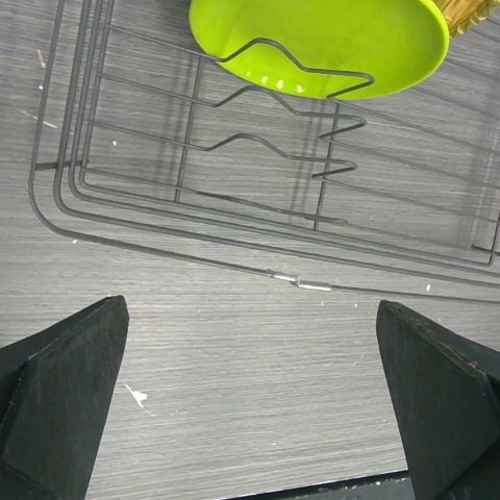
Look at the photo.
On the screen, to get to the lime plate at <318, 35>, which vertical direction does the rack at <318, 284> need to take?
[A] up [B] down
A
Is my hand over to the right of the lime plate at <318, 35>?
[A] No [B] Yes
A
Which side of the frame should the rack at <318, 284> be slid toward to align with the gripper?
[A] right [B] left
B
